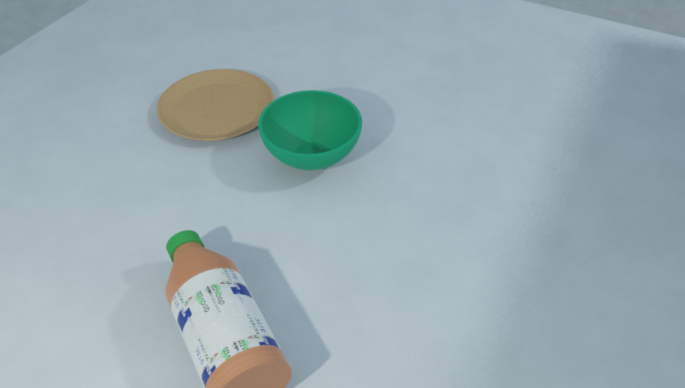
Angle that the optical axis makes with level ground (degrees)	46
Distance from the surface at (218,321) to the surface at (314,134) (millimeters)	284
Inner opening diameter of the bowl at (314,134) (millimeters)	99
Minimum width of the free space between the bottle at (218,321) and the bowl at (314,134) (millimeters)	116
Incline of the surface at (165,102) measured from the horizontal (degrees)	29
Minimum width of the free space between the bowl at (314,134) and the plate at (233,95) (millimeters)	30
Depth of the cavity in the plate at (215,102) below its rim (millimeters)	8
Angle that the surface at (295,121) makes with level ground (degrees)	51
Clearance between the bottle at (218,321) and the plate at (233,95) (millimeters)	155
